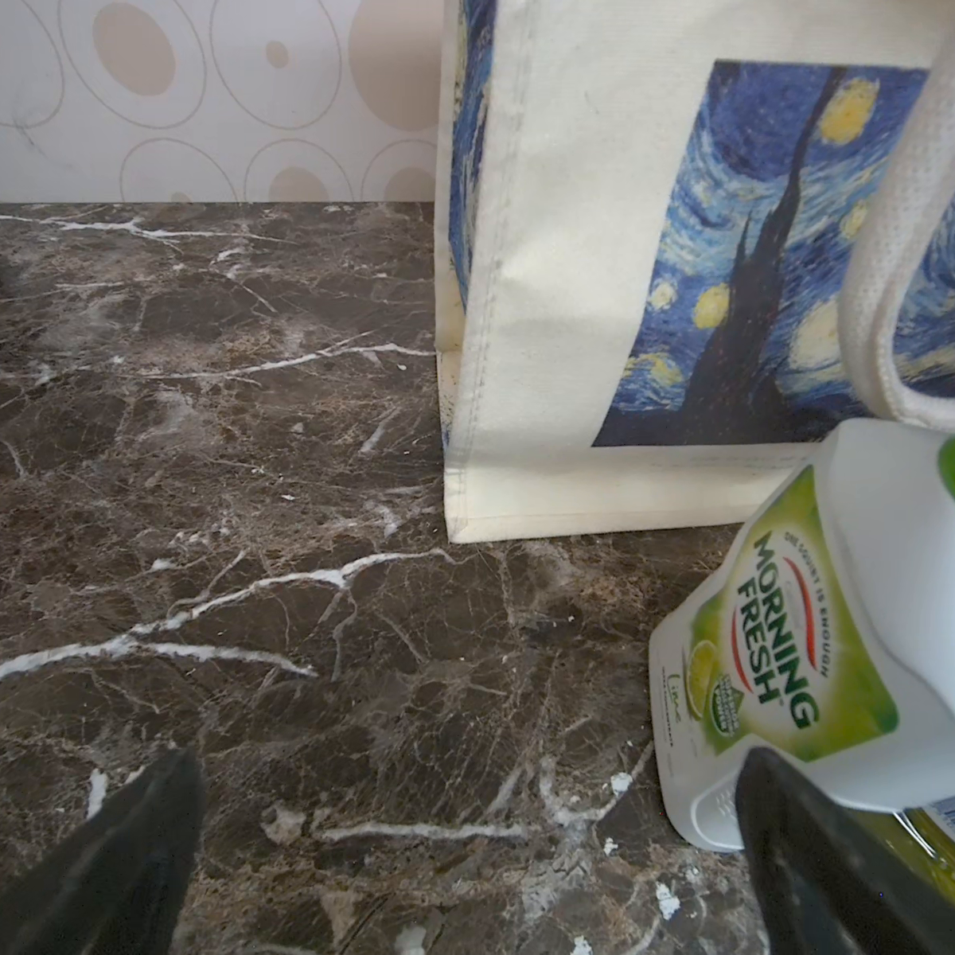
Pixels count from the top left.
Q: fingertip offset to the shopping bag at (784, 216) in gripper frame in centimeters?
Right: 10.4cm / up: 8.0cm / forward: 13.0cm
